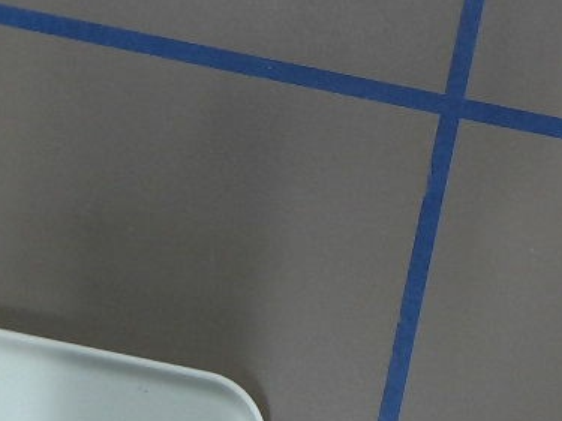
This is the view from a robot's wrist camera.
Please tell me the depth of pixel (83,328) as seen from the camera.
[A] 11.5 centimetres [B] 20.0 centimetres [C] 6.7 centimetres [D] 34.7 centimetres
D
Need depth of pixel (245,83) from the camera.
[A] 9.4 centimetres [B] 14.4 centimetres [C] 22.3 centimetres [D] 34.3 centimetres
D
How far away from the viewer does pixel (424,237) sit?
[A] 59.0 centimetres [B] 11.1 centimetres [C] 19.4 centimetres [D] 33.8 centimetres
D
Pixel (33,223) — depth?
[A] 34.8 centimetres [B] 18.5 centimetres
A
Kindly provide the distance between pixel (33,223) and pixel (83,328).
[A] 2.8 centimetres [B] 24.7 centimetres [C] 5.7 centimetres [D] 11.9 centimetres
C
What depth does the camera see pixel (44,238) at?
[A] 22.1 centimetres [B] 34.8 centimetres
B
